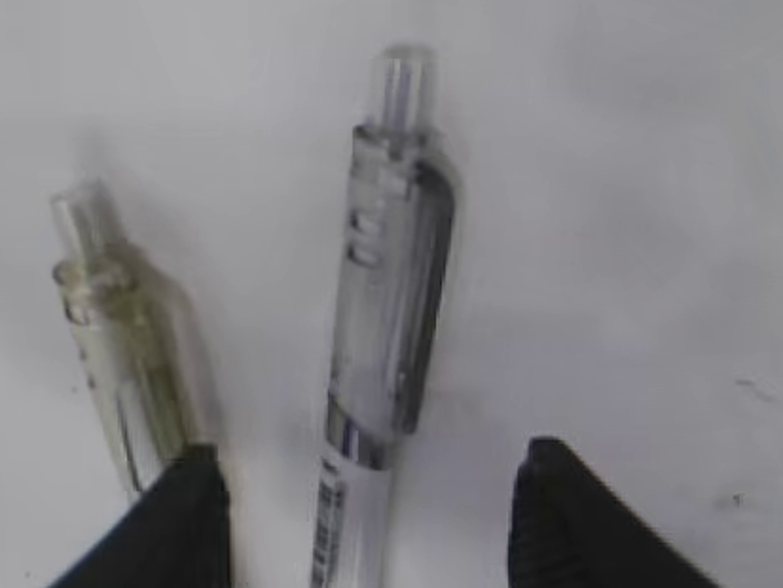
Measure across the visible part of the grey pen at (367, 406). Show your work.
True size ≈ 1.5 cm
Opposite edges: (326, 402), (419, 412)
Size in the image = √((419 - 326)² + (412 - 402)²) = 94 px
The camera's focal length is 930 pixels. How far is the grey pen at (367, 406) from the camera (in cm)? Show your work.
Depth = focal length · true size / size in the image = 930 · 1.5 / 94 = 14.8 cm
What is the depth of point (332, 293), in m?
0.15
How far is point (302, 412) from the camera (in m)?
0.15
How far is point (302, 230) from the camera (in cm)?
14.4
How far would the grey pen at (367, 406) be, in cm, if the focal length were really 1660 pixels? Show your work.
Depth = focal length · true size / size in the image = 1660 · 1.5 / 94 = 26.5 cm
